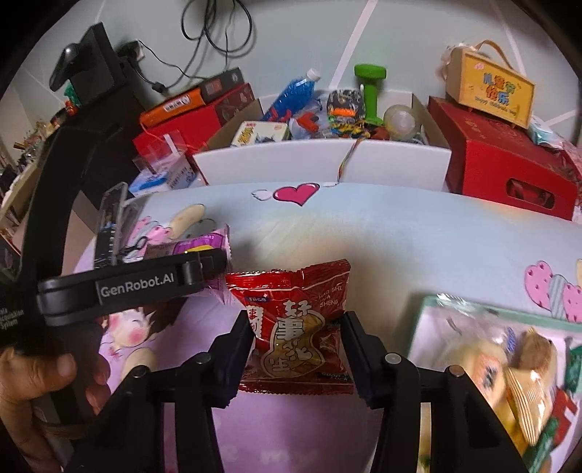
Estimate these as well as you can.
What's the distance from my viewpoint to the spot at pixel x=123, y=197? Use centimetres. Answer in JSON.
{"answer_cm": 30.0}
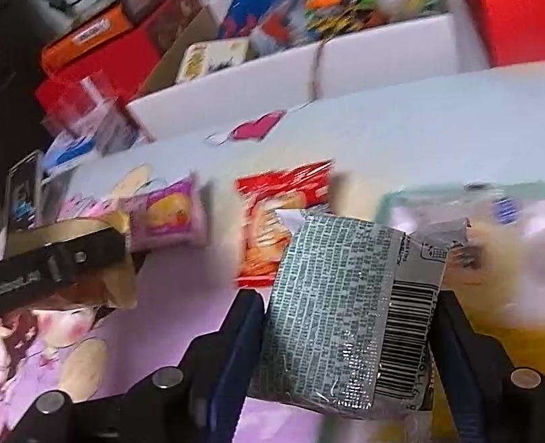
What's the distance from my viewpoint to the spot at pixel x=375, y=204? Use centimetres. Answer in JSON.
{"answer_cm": 28.5}
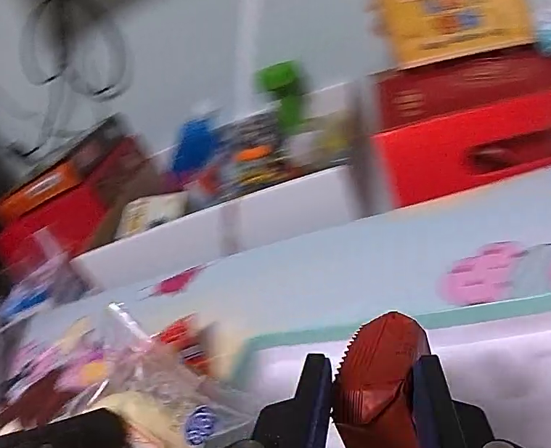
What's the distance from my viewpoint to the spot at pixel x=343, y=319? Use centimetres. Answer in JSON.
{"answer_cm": 33.9}
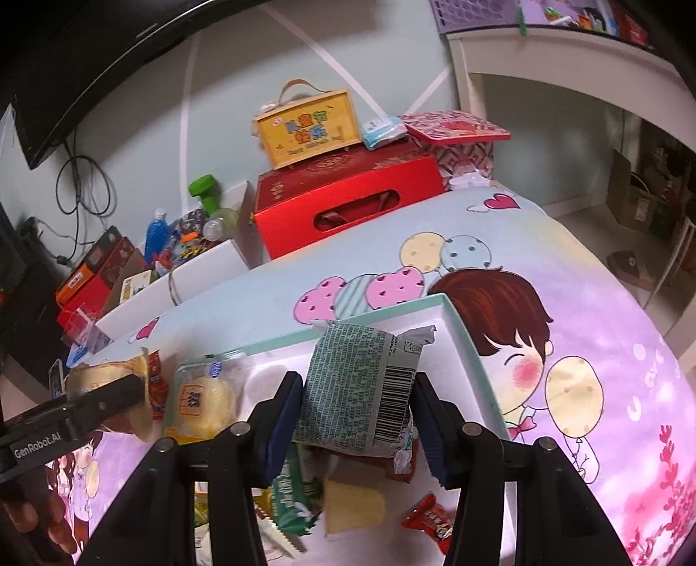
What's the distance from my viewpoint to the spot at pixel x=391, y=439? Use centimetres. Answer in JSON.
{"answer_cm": 10.5}
